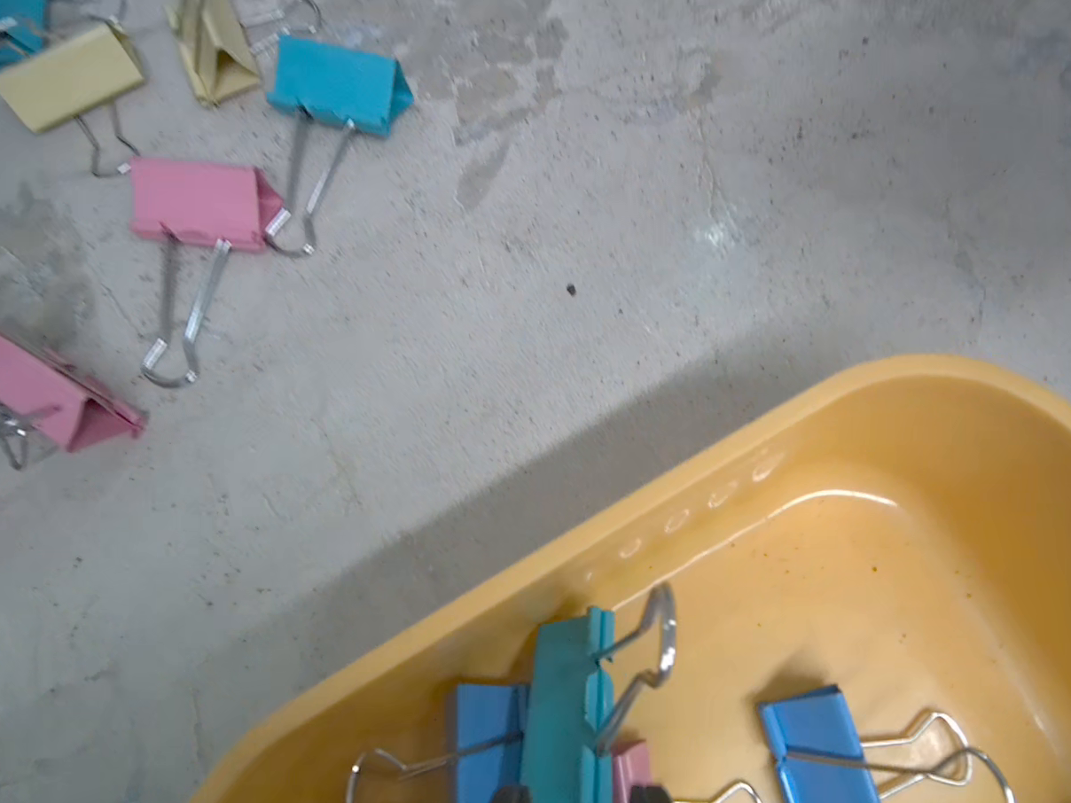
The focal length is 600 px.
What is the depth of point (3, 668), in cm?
19.8
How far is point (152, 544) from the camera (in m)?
0.205
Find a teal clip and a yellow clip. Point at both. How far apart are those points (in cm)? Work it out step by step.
Teal clip: at (566, 769), depth ≈ 14.5 cm
Yellow clip: at (70, 79), depth ≈ 24.2 cm
Offset across the image ≈ 30.0 cm
Depth offset = 24.2 - 14.5 = 9.7 cm
Total distance = √(offset across the image² + depth offset²) = √(30.0² + 9.7²) = 31.5 cm
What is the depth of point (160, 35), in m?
0.255
